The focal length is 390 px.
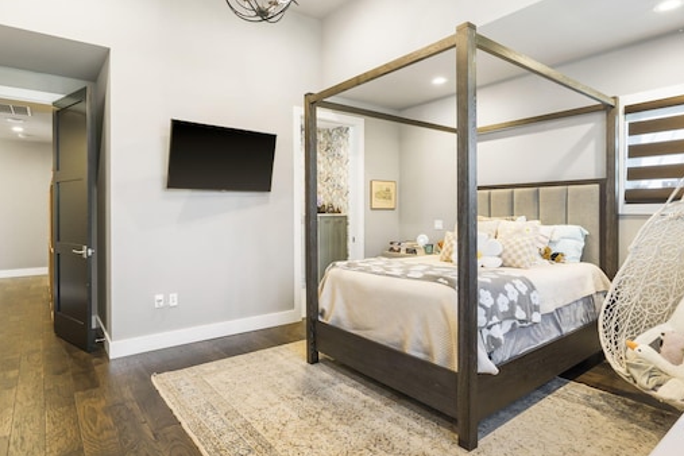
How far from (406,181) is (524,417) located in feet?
11.1

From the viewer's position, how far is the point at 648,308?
8.87ft

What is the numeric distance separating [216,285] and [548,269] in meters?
2.92

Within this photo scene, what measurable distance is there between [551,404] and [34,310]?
5.64 m

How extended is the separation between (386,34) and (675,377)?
328cm

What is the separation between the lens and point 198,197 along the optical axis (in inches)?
146

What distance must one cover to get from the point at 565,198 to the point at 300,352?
278 cm

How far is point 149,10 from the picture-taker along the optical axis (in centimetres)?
336

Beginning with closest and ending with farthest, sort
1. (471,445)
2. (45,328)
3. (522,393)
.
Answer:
1. (471,445)
2. (522,393)
3. (45,328)

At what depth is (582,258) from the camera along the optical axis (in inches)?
139

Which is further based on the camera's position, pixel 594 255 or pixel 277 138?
pixel 277 138

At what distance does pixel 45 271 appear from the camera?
25.3 ft

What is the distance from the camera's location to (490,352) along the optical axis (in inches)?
87.7

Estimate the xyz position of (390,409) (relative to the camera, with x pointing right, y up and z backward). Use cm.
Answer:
(30, -111, -246)

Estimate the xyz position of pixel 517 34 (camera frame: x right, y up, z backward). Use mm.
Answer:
(1362, 1506, -2978)

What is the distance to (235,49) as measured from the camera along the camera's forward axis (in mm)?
3849

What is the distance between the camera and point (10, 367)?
314 centimetres

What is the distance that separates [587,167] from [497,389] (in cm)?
238

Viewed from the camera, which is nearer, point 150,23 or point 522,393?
point 522,393

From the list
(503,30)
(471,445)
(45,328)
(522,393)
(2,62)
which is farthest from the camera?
(45,328)

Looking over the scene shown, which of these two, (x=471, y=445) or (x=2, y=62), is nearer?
(x=471, y=445)

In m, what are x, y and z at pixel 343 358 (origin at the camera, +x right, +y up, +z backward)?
(0.01, -0.94, -2.90)

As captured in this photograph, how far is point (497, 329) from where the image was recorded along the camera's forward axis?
2.24 meters
